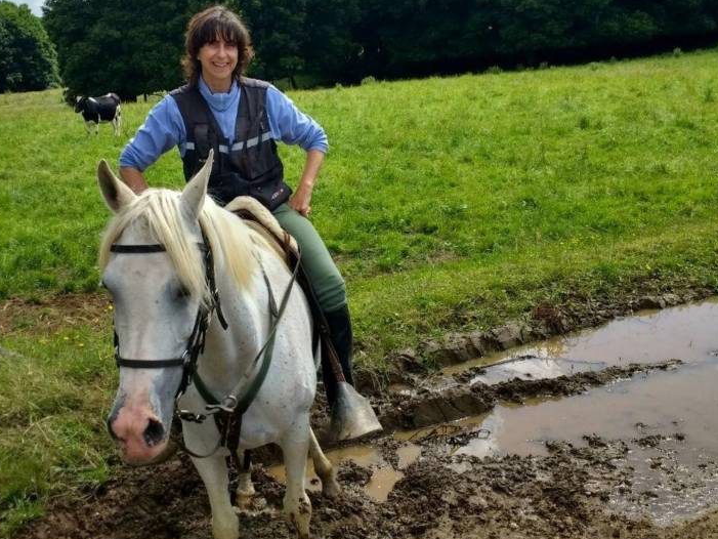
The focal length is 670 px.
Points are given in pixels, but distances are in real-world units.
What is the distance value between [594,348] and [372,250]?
384 cm

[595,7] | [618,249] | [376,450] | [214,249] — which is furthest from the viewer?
[595,7]

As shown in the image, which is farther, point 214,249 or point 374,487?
point 374,487

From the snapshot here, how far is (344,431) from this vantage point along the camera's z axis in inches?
156

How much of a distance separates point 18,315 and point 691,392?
7204 millimetres

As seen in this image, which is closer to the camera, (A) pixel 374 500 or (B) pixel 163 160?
(A) pixel 374 500

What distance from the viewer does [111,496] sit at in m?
4.31

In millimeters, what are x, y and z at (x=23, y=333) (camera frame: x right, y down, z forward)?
(-3763, 717, 7376)

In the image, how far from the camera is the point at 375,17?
4490 centimetres

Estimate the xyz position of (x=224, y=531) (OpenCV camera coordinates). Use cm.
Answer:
(-67, 131, 335)

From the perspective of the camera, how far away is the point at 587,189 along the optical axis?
37.9 ft

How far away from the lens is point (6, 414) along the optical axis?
15.7ft

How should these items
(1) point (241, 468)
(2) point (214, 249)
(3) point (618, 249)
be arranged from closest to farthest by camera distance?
(2) point (214, 249), (1) point (241, 468), (3) point (618, 249)

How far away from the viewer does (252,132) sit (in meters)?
3.64

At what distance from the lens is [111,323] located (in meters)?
7.31

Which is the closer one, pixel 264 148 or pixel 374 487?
pixel 264 148

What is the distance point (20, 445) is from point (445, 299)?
4.22 metres

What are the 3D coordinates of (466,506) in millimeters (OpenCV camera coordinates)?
(685, 1514, 4343)

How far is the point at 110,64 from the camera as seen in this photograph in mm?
36467

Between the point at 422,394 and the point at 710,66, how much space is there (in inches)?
997

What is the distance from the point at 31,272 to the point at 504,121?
11.2 m

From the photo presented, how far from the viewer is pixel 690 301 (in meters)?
7.52

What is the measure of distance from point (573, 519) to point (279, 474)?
6.61 feet
